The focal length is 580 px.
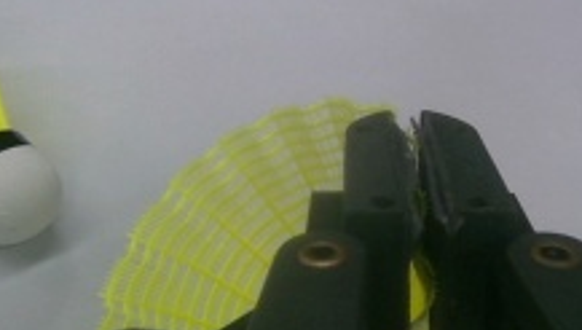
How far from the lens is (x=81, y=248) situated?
0.17 metres

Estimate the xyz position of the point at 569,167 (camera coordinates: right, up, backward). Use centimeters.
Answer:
(11.2, -0.1, -22.4)

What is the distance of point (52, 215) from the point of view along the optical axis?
165mm

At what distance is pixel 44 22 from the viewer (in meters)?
0.24

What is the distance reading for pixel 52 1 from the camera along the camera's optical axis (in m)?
0.25

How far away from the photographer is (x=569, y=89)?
265 millimetres

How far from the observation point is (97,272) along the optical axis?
166mm

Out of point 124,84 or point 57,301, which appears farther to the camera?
point 124,84

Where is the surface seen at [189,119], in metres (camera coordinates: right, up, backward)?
(-0.036, 0.017, -0.212)

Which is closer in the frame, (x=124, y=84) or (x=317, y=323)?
(x=317, y=323)

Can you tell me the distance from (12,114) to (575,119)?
22.3 centimetres

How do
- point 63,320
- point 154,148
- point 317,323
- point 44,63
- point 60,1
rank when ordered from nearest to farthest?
point 317,323, point 63,320, point 154,148, point 44,63, point 60,1

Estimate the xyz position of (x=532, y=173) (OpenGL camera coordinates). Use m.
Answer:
(0.094, -0.003, -0.219)

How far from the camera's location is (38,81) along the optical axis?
214 millimetres

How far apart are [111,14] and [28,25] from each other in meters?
0.03

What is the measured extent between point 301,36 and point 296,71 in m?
0.03

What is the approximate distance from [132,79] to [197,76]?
24mm

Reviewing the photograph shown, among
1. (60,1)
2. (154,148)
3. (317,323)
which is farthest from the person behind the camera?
(60,1)

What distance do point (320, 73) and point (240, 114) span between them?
0.04 metres

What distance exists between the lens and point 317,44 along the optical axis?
257 mm

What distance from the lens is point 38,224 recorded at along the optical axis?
162 millimetres

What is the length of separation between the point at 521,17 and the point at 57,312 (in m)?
0.27
